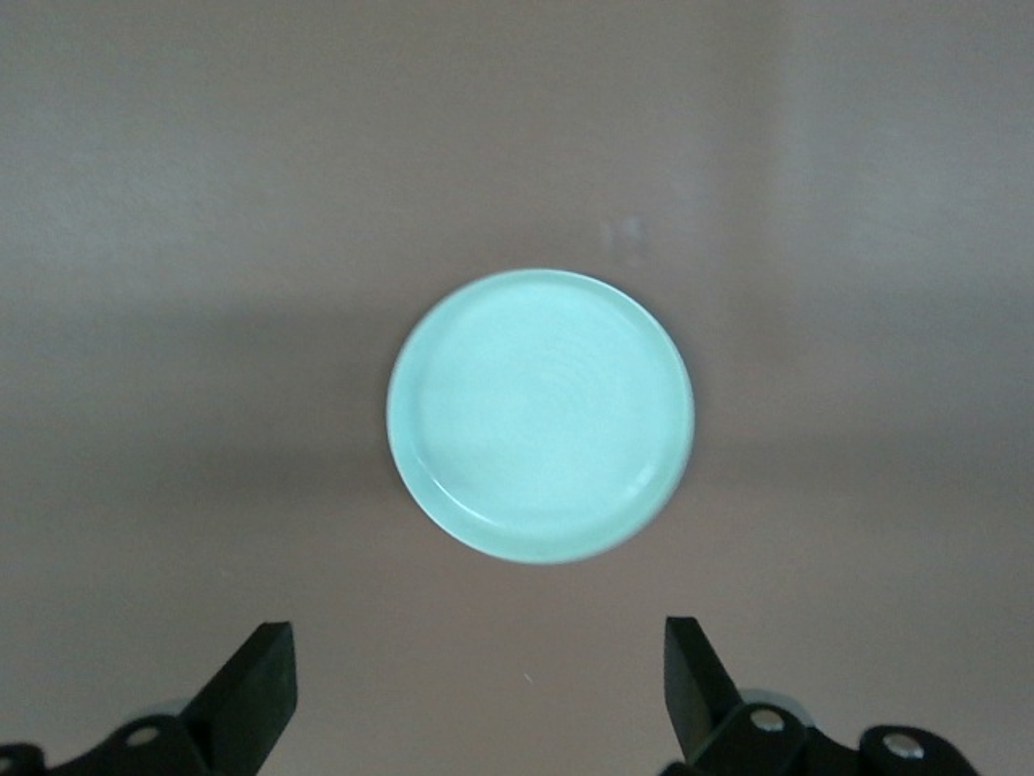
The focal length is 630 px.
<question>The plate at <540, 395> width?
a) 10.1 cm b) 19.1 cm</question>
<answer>b)</answer>
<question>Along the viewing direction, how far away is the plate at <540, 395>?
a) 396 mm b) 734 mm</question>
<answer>a)</answer>
